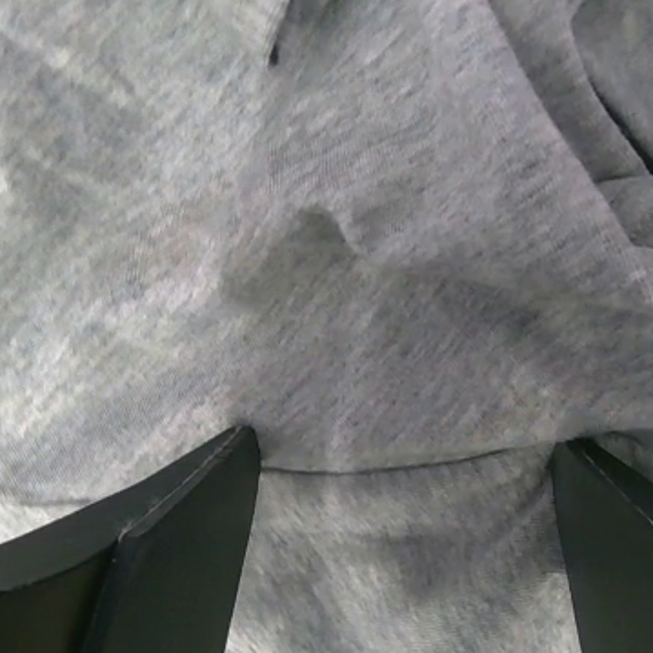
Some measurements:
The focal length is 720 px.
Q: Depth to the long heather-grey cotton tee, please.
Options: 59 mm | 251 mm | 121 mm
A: 121 mm
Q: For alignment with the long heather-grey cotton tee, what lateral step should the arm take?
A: Right by 7 mm
